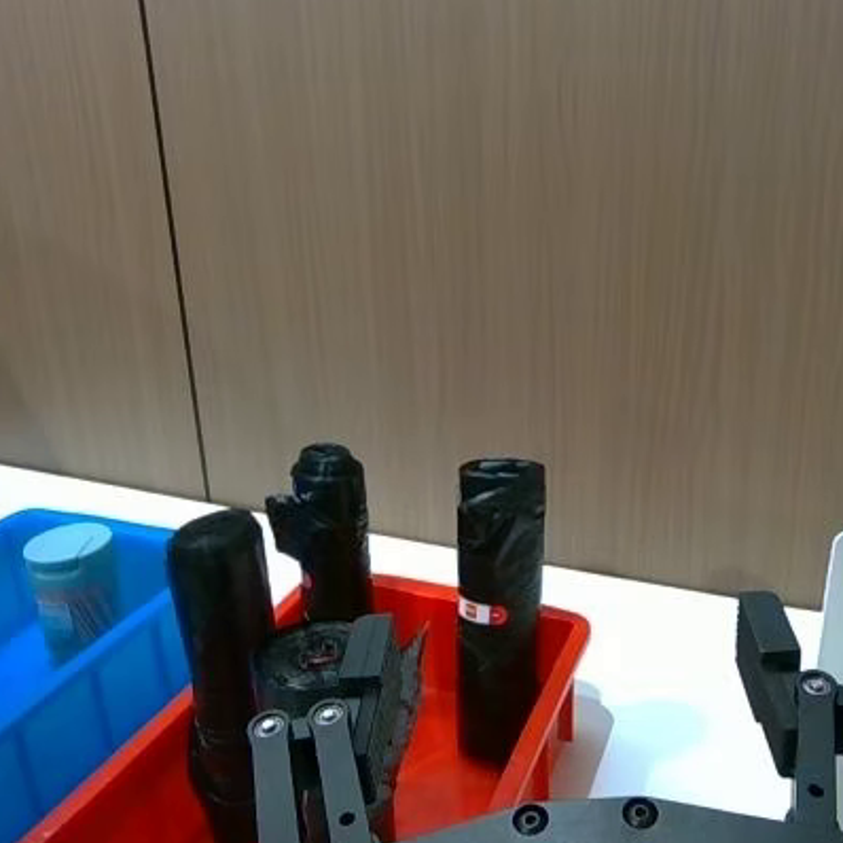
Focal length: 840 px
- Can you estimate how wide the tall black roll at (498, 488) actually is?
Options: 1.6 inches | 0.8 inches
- 1.6 inches
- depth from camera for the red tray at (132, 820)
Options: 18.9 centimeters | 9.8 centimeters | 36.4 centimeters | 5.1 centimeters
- 36.4 centimeters
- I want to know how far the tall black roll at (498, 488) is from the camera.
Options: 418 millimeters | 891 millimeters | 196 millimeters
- 418 millimeters
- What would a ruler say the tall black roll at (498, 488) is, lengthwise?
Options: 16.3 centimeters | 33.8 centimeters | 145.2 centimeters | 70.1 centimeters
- 16.3 centimeters
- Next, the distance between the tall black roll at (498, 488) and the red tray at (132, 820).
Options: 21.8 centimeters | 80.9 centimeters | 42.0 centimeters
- 21.8 centimeters
